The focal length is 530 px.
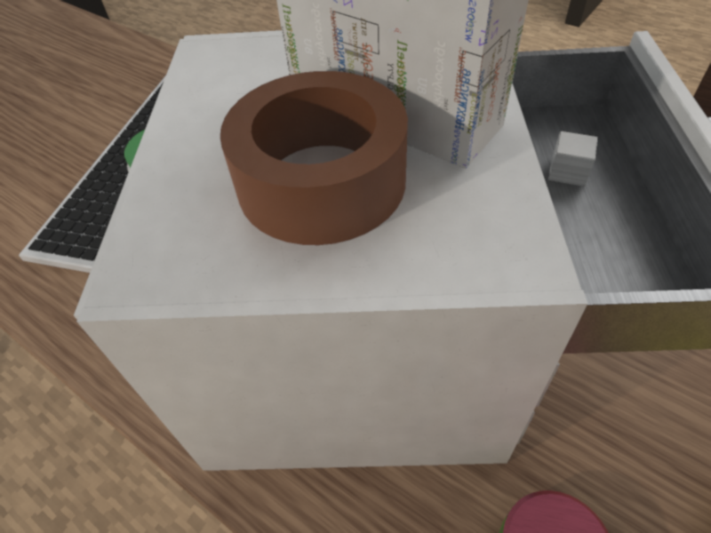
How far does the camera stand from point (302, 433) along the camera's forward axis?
429 millimetres

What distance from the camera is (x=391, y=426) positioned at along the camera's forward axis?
42.0 cm

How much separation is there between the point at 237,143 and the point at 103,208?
47.1 cm

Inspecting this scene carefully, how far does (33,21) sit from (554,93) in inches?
42.25

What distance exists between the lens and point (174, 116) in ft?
1.36

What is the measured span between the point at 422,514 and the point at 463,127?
1.086 feet

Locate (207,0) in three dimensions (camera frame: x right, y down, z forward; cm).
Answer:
(-72.0, -129.5, 259.2)

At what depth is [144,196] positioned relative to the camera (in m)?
0.36

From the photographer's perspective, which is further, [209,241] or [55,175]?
[55,175]

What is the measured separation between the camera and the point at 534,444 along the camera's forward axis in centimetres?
49.9

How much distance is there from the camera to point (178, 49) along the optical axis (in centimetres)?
48.0

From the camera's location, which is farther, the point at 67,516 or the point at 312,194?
the point at 67,516

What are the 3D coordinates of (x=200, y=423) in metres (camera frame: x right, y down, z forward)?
(-0.120, 0.121, 0.412)

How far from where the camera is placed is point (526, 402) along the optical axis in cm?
38.7

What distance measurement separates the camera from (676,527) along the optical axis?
0.45 metres

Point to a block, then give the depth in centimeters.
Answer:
(572, 158), 43.9 centimeters

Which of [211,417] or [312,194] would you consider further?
[211,417]

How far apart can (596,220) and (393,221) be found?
19.8 cm
